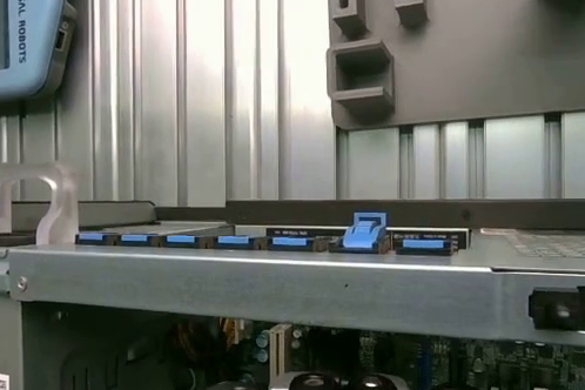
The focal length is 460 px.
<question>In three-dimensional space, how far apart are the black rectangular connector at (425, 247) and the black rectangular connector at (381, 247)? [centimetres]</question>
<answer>1.5 centimeters</answer>
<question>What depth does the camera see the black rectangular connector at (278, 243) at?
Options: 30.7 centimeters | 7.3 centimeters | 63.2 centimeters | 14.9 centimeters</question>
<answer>14.9 centimeters</answer>
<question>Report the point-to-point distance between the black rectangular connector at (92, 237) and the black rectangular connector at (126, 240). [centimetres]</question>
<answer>1.7 centimeters</answer>
